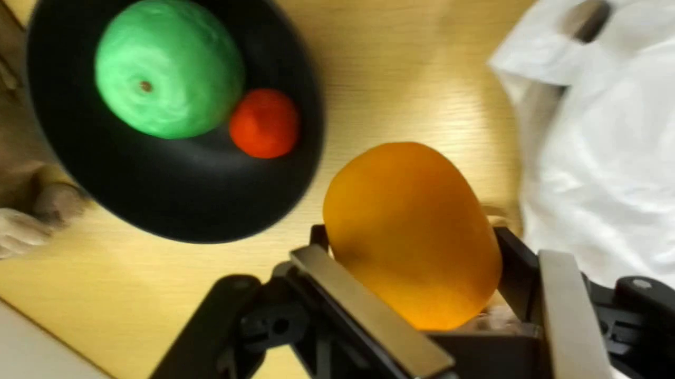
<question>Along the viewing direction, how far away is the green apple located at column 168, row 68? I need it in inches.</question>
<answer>It's 7.8 in away.</answer>
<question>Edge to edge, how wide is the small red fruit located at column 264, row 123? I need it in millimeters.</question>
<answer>I'd put it at 42 mm.</answer>
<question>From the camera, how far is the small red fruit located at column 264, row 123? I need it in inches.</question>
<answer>About 9.0 in from the camera.</answer>
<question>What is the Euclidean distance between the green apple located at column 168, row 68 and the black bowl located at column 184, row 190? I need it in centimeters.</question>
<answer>11.1 cm or so.</answer>
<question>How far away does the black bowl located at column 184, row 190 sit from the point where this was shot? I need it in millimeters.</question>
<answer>Maybe 285 mm.</answer>
